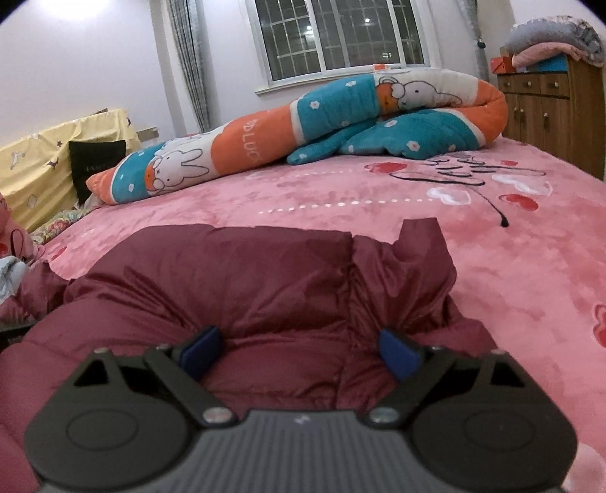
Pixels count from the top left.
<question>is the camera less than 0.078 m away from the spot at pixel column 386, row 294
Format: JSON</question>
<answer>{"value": false}</answer>
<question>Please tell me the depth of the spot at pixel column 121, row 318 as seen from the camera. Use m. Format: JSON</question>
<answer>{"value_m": 0.127}</answer>
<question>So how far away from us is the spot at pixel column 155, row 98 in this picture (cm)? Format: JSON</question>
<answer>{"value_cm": 170.7}</answer>
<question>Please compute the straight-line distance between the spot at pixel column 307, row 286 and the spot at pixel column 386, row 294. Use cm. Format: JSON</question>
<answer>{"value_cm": 3.9}</answer>
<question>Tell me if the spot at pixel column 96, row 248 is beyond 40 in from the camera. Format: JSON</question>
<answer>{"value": false}</answer>
